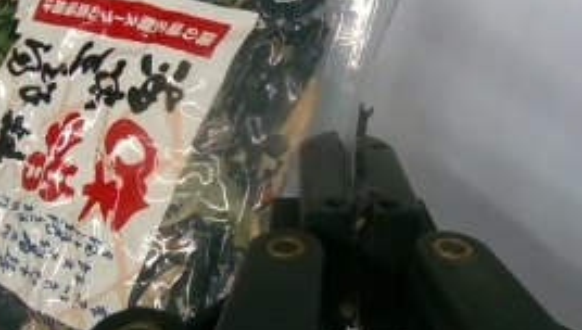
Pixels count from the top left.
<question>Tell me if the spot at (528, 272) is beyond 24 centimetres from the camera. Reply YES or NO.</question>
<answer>NO</answer>
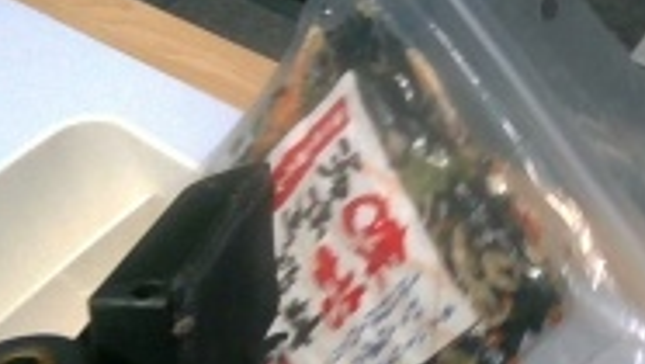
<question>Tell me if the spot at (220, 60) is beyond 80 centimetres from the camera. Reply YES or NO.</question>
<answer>NO</answer>
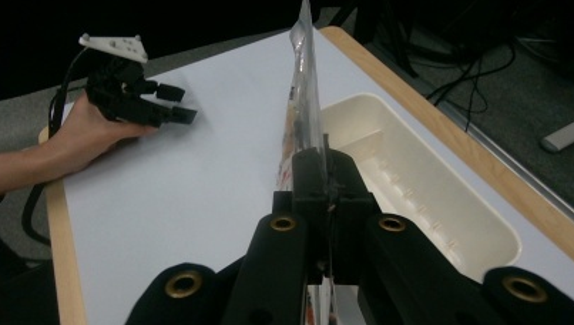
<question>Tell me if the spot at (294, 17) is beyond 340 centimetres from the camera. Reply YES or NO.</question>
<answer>NO</answer>
